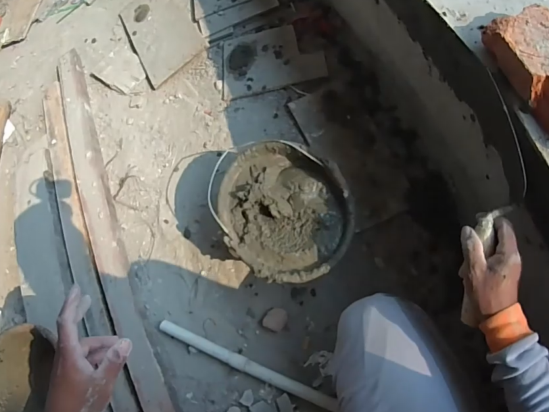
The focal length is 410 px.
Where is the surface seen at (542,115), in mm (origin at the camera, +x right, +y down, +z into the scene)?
(299, -111, 374)

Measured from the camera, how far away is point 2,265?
1031 millimetres

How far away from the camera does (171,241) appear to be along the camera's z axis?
899 millimetres

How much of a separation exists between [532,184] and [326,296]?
474 mm

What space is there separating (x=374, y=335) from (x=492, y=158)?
301mm

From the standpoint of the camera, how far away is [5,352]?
0.667 metres

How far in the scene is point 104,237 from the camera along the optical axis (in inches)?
34.49

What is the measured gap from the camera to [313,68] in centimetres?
92.1

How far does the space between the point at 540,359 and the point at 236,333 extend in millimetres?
596

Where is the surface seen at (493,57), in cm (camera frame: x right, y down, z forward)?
(26.1, -18.5, 41.0)

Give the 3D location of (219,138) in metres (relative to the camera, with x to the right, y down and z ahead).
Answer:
(-0.129, -0.161, 0.953)

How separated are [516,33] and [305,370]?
673 millimetres

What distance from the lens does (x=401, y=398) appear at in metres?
0.449

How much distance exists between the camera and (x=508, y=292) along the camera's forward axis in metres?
0.396

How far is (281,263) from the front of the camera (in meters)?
0.675

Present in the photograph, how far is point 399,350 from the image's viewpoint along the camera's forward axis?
19.12 inches
